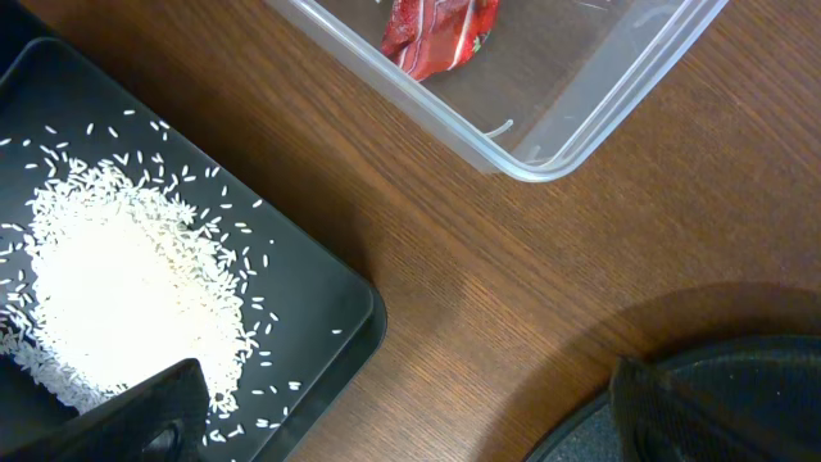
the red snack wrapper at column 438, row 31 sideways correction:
right 1.4 centimetres
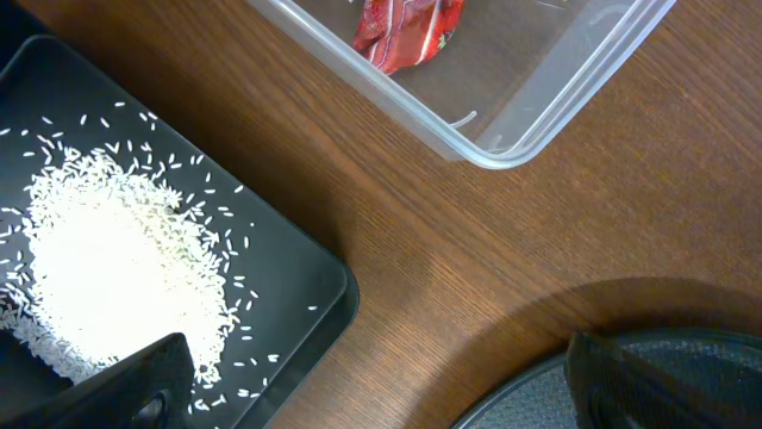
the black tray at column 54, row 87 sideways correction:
left 20.2 centimetres
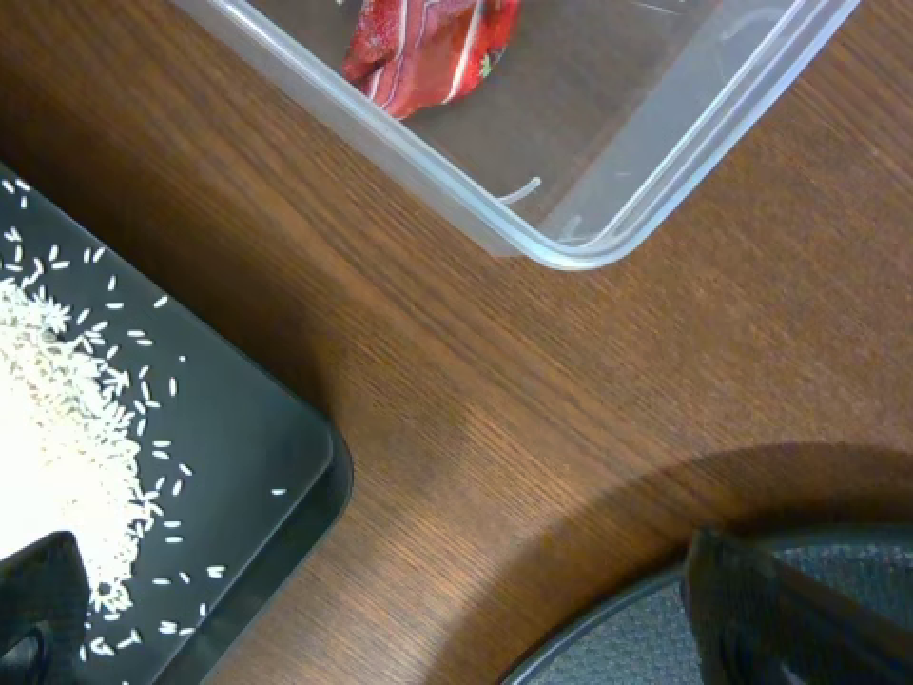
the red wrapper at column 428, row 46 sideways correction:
right 1.4 centimetres
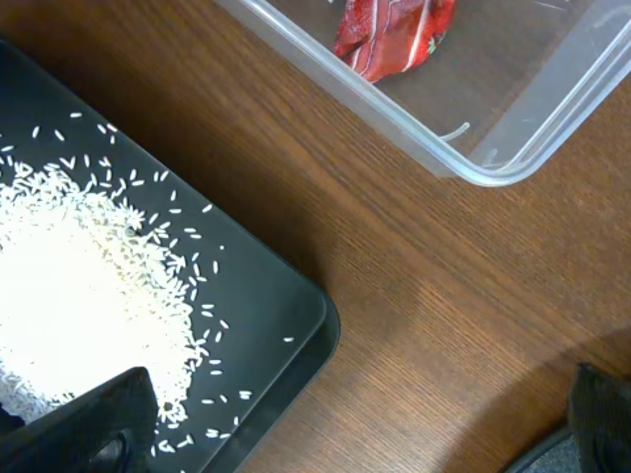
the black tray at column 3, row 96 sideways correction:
left 20.2 centimetres
